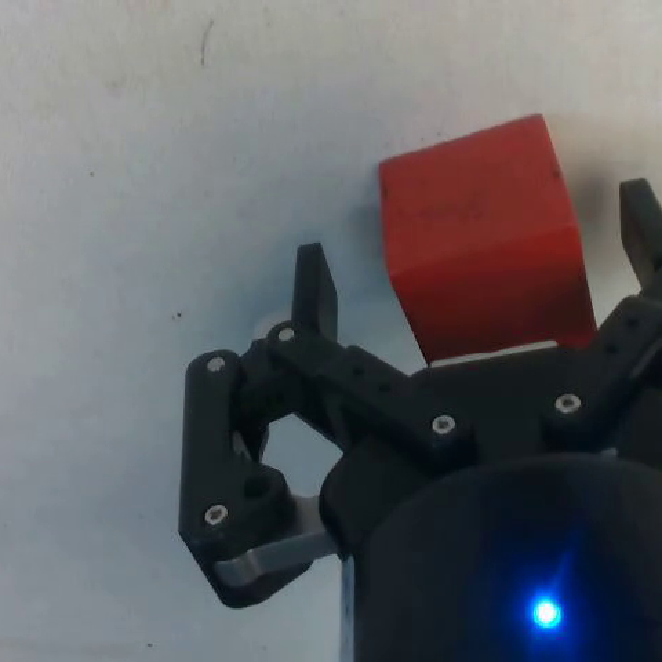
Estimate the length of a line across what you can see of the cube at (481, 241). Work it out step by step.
True size ≈ 4.9 cm
Edges: (385, 257), (578, 226)
Size in pixels = √((578 - 385)² + (257 - 226)²) = 195 px
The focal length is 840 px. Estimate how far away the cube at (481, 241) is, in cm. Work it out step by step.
Depth = focal length × true size / size in pixels = 840 × 4.9 / 195 = 21.1 cm
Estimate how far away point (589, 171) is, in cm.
25.4
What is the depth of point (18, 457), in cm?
35.3
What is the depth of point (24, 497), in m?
0.38
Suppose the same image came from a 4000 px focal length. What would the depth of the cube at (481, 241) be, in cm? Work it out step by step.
Depth = focal length × true size / size in pixels = 4000 × 4.9 / 195 = 100.5 cm
